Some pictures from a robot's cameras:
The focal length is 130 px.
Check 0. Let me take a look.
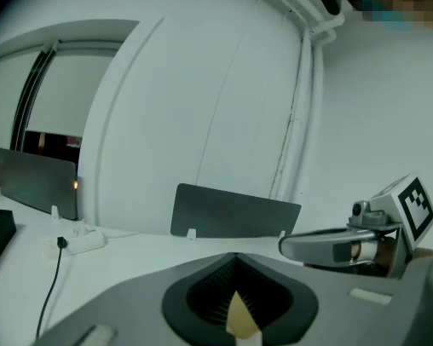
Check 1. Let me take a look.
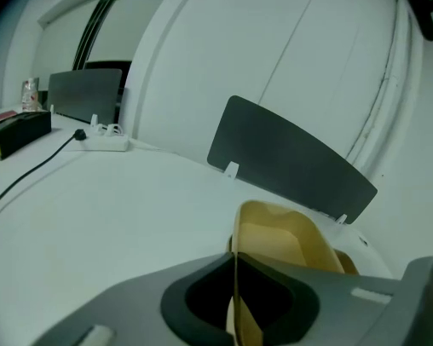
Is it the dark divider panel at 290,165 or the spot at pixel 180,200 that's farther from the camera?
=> the dark divider panel at 290,165
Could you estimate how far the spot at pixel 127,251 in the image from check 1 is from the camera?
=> 14.1 cm
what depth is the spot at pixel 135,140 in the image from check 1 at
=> 47.3 cm
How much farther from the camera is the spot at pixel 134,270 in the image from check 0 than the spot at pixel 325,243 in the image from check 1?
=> 18.5 cm
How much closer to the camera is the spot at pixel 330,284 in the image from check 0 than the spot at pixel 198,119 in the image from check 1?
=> 47.7 cm
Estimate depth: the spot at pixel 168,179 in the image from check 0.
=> 60.6 cm
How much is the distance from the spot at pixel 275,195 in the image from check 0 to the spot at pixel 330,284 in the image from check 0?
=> 80.5 cm
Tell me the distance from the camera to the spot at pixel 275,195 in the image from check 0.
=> 76.4 cm
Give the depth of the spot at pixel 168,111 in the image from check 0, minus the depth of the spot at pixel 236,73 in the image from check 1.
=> 14.4 cm
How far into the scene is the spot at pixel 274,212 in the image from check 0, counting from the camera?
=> 67.8 cm
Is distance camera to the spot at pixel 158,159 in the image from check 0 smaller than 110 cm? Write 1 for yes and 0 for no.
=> 1
